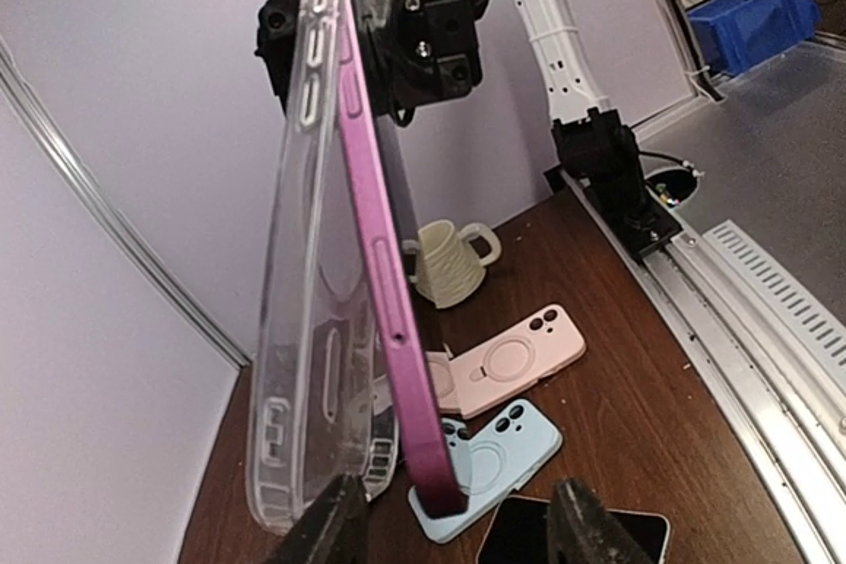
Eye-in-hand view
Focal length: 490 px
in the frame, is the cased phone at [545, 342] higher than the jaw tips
yes
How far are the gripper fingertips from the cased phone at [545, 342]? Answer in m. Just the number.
0.414
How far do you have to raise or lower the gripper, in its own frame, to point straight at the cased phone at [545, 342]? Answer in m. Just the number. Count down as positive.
0.206
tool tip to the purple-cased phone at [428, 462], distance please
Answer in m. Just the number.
0.034
